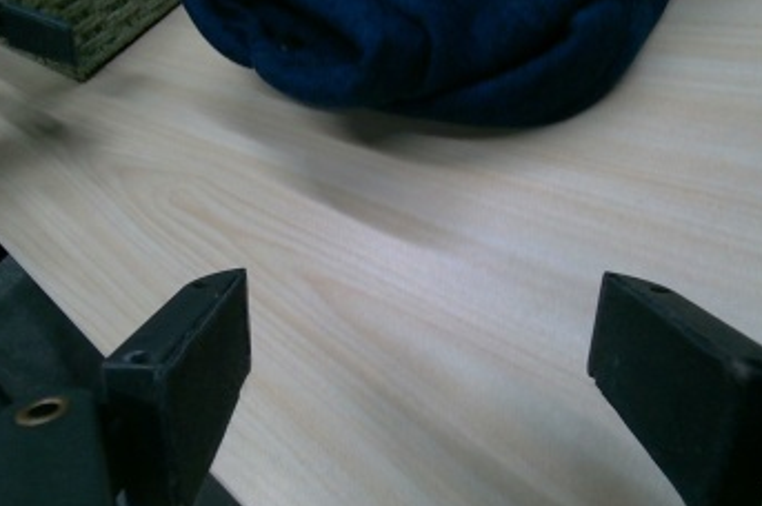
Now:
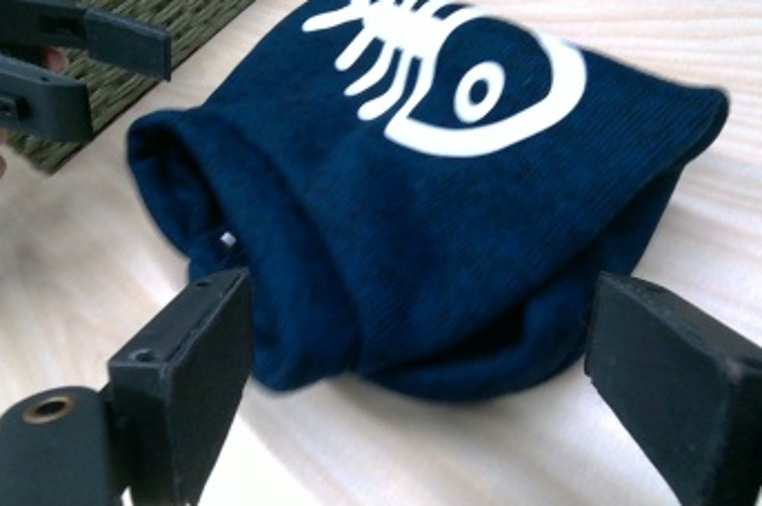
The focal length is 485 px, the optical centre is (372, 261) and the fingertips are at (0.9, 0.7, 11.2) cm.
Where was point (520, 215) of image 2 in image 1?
out of view
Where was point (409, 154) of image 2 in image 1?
out of view
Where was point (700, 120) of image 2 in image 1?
out of view
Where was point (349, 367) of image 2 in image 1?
[414, 84]
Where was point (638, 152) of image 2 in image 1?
out of view
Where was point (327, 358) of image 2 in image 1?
[394, 74]
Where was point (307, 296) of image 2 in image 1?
[379, 12]
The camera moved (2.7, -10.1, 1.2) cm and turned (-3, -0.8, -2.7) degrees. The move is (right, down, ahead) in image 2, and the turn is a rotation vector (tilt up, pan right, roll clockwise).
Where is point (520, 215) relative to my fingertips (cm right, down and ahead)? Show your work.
In image 1: out of view, so can't triangulate
Depth ≈ 14.7 cm
Right of the camera = (x − centre x) × depth ÷ focal length = (520 − 372) × 14.7 ÷ 485 = 4.5 cm
Down from the camera = (y − centre y) × depth ÷ focal length = (215 − 261) × 14.7 ÷ 485 = -1.4 cm
Offset = (right, down, depth) − fingertips = (4.5, -1.4, 14.7) − (0.9, 0.7, 11.2) = (3.6, -2.1, 3.5) cm
Between the fingers? no
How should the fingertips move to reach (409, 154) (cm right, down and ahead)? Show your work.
In image 1: out of view, so can't triangulate
Depth ≈ 17.8 cm
Right of the camera = (x − centre x) × depth ÷ focal length = (409 − 372) × 17.8 ÷ 485 = 1.4 cm
Down from the camera = (y − centre y) × depth ÷ focal length = (154 − 261) × 17.8 ÷ 485 = -3.9 cm
Offset = (right, down, depth) − fingertips = (1.4, -3.9, 17.8) − (0.9, 0.7, 11.2) = (0.5, -4.6, 6.6) cm
Between the fingers? no
